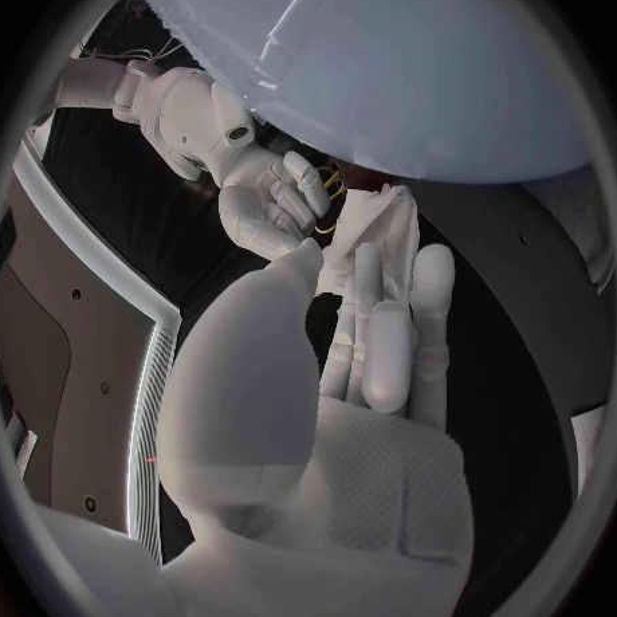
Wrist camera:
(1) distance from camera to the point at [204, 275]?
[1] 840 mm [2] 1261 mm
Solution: 2
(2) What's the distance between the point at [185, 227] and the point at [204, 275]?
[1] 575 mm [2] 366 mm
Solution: 2
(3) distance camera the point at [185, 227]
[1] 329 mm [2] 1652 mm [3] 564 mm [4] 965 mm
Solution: 4
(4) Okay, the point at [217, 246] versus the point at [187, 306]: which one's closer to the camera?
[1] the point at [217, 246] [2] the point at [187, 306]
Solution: 1
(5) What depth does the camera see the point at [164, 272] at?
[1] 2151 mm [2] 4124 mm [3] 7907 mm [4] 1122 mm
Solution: 4
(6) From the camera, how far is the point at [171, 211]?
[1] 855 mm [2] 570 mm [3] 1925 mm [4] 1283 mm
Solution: 1
